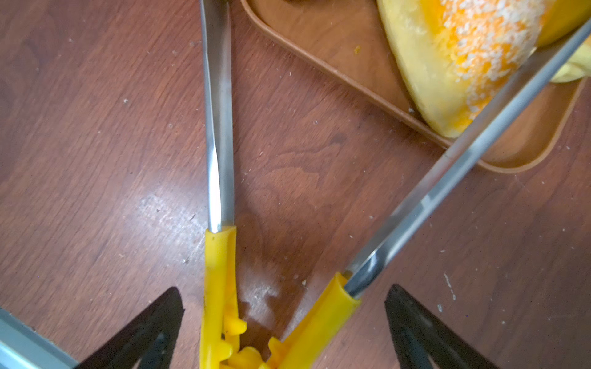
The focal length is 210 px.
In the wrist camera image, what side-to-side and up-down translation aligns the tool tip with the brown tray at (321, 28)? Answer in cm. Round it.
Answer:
2 centimeters right, 11 centimeters up
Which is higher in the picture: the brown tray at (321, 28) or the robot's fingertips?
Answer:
the brown tray at (321, 28)
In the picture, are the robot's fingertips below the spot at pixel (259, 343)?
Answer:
no
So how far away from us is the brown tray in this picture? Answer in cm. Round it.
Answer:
about 14 centimeters
